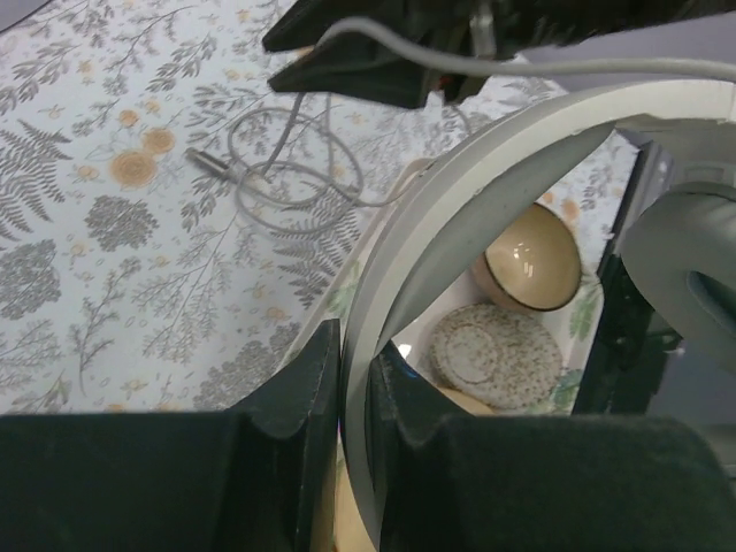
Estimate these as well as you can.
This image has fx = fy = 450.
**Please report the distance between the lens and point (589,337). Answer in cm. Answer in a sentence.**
I'd estimate 55.1 cm.

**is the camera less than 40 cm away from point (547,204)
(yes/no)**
No

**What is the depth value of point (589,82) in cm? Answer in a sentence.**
Its depth is about 69.1 cm.

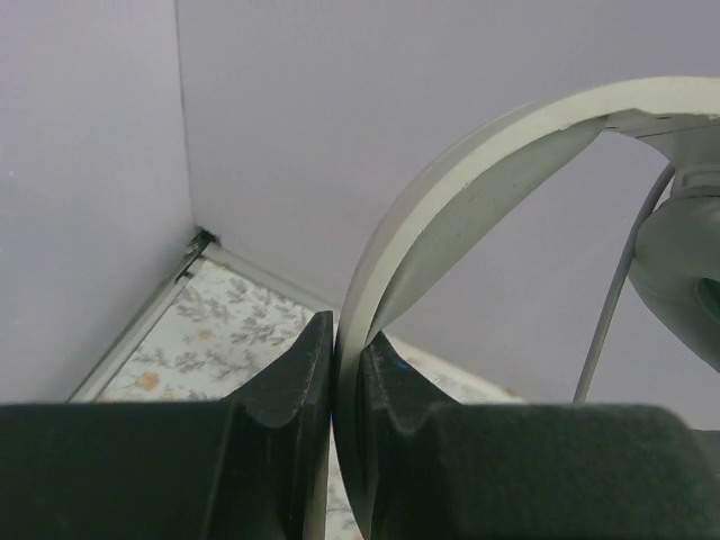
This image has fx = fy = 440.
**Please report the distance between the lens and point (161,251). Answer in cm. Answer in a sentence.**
I'd estimate 49.2 cm.

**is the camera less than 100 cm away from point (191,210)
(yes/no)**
Yes

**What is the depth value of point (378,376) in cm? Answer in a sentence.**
Its depth is about 9.3 cm.

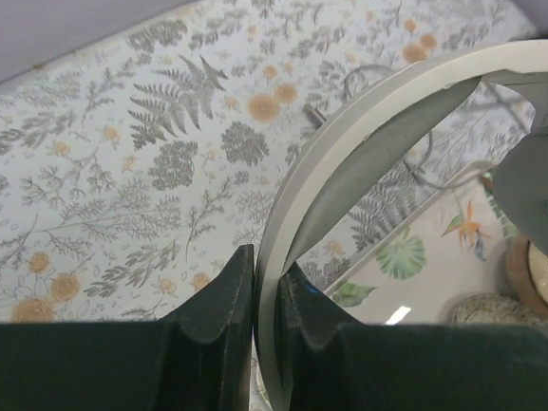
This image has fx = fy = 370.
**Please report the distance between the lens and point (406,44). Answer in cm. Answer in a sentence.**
I'd estimate 57.6 cm.

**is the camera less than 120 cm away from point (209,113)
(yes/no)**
Yes

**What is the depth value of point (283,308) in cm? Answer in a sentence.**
Its depth is about 9.2 cm.

